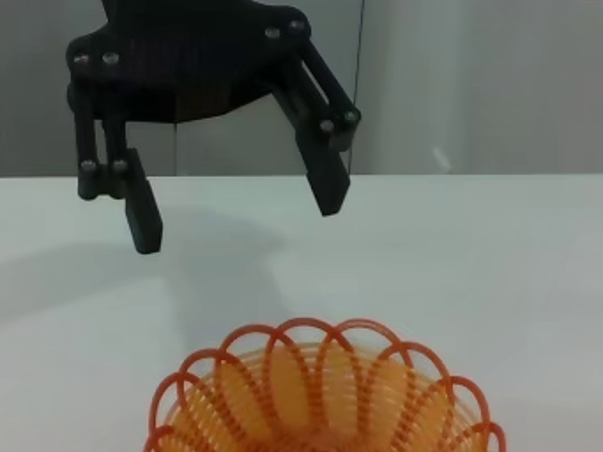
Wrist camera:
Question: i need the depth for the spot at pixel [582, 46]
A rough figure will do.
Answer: Close to 99 cm.

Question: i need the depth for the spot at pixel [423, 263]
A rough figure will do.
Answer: Close to 69 cm.

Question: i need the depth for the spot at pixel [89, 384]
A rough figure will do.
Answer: Close to 53 cm.

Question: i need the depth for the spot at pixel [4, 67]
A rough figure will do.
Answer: Close to 162 cm.

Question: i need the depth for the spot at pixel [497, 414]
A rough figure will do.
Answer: Close to 55 cm.

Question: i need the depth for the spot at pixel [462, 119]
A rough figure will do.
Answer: Close to 129 cm.

